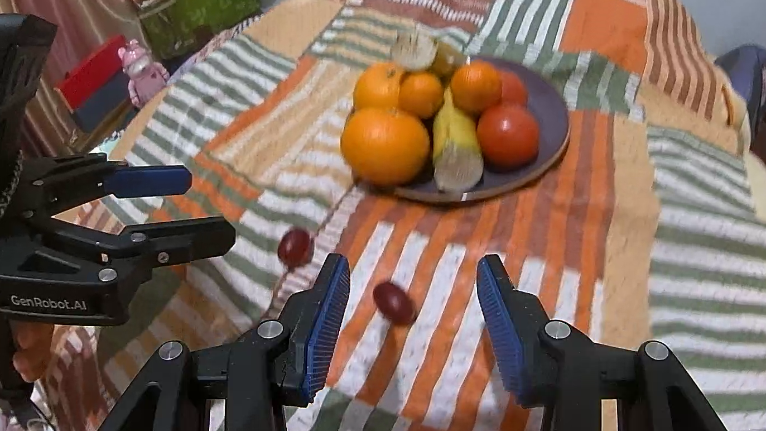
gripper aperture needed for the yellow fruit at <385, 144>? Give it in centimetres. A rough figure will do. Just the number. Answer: 6
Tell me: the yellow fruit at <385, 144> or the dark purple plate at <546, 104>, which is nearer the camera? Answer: yellow fruit
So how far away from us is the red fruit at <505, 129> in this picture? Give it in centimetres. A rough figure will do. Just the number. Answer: 23
